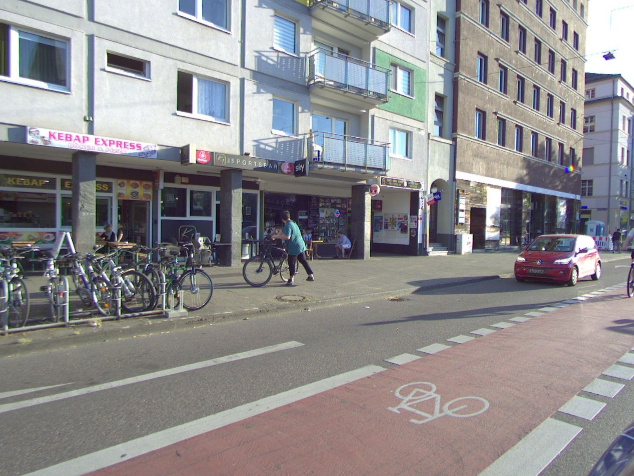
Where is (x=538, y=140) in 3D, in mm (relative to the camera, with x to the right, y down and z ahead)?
(15677, -6663, 28999)

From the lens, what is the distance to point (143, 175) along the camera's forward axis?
13.6 meters

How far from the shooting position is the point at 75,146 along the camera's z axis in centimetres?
996

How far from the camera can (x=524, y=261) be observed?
41.3 feet

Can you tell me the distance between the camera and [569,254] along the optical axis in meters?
12.0

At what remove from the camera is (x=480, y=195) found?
23.4 meters

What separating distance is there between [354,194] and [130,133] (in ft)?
31.7

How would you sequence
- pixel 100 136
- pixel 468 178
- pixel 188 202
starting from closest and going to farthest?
pixel 100 136 → pixel 188 202 → pixel 468 178

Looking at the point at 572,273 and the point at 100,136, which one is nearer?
the point at 100,136

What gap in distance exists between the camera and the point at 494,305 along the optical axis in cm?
843

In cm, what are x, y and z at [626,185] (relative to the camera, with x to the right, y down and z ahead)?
(3396, -556, 4518)

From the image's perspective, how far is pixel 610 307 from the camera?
26.5 feet

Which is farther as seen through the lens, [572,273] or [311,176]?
[311,176]

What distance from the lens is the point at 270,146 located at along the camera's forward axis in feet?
45.5

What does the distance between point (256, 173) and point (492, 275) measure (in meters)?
8.78

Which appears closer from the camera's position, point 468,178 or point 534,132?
point 468,178

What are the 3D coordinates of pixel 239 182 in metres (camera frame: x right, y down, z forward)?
(-3.10, -2.10, 15.98)

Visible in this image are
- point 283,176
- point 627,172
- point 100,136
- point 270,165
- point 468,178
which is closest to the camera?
point 100,136

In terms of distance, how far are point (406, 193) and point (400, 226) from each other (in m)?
1.67

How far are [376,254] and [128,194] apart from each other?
10896 millimetres

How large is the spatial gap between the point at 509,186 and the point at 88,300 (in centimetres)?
2603

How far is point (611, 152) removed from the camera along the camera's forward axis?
43892 millimetres

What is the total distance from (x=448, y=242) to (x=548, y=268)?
9.93 meters
